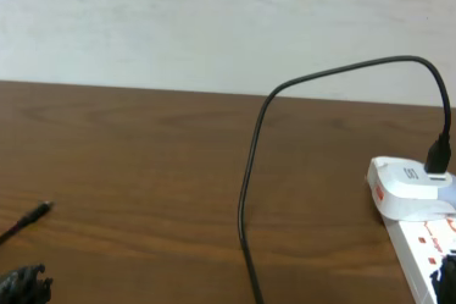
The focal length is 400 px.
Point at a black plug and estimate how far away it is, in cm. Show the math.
Pixel: (437, 161)
Opposite edges: (433, 173), (444, 135)
Size in pixels = sqrt((444 - 433)^2 + (173 - 135)^2) = 40 px
Actual size ≈ 3.6 cm
Distance = focal length * actual size / size in pixels = 400 * 3.6 / 40 = 36.0 cm
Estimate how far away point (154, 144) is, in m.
0.48
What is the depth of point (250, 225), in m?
0.36
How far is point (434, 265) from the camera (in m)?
0.29
